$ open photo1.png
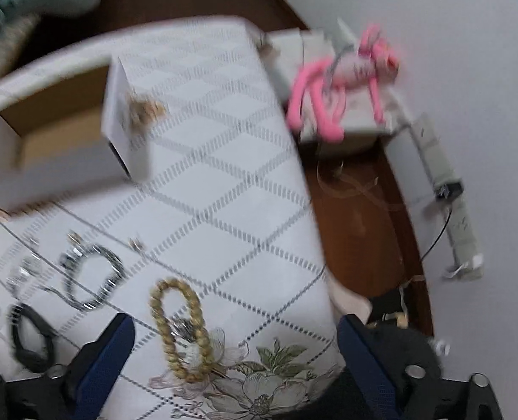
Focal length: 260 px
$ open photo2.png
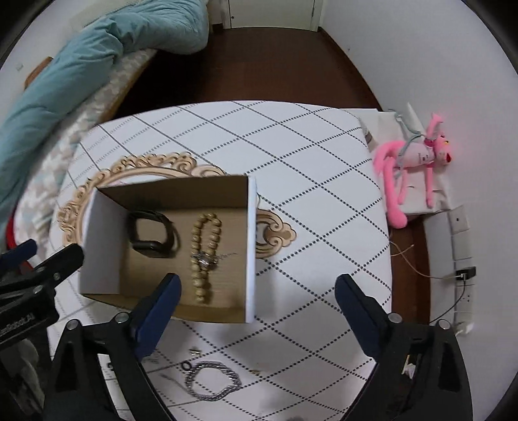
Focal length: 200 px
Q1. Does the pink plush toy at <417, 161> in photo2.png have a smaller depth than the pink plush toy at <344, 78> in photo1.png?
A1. Yep

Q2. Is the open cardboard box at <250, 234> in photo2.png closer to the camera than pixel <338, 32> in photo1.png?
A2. Yep

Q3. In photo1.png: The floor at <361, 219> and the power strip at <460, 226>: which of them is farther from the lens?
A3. The floor

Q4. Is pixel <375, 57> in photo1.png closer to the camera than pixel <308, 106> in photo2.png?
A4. Nope

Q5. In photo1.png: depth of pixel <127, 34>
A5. About 0.334 meters

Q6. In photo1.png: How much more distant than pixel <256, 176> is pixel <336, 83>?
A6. About 0.390 meters

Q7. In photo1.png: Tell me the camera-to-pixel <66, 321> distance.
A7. About 0.195 meters

